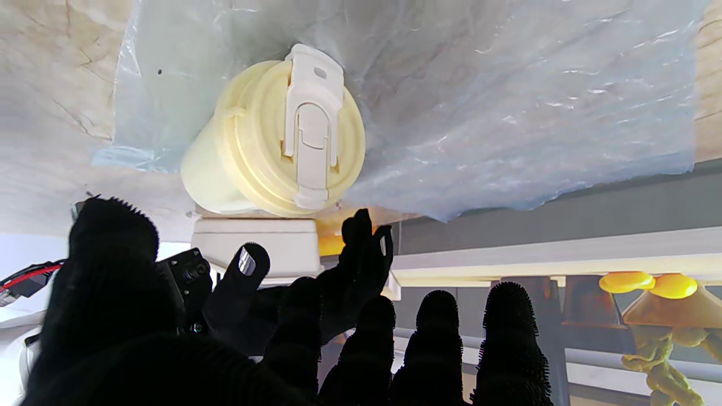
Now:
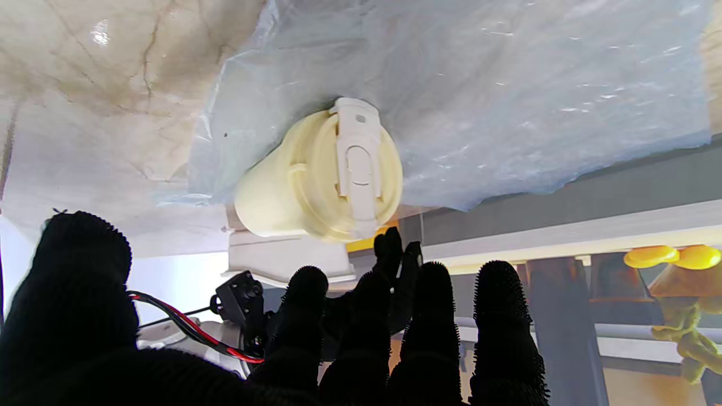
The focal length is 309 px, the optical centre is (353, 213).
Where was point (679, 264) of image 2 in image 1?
[654, 291]
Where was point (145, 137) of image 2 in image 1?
[73, 70]
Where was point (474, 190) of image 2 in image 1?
[453, 198]
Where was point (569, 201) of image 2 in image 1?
[549, 219]
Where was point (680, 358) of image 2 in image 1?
[649, 391]
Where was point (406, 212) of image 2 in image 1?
[384, 217]
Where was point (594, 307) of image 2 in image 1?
[565, 331]
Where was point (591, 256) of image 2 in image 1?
[566, 277]
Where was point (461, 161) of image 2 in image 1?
[440, 158]
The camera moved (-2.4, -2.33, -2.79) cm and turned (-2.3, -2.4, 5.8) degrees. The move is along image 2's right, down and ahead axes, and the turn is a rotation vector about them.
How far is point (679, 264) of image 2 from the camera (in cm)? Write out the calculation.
In image 1: (654, 291)
Lens distortion: too large to triangulate
Estimated depth ≈ 39.7 cm
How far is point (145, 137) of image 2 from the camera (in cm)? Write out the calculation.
In image 1: (73, 70)
Lens distortion: small
Corrected for the turn = (73, 70) rotated by (2.3, 2.4, -5.8) degrees = (78, 88)
Parallax in x = 78 - 145 = -67 px
Pixels from centre = 78 - 353 = -275 px
Depth = (focal length * move right - pixels from centre * move ahead) / parallax = (309 * (-2.4) - (-275) * (-2.79)) / (-67) = (-741.6 - 767.25) / (-67) = -1508.85 / (-67) = 22.5 cm
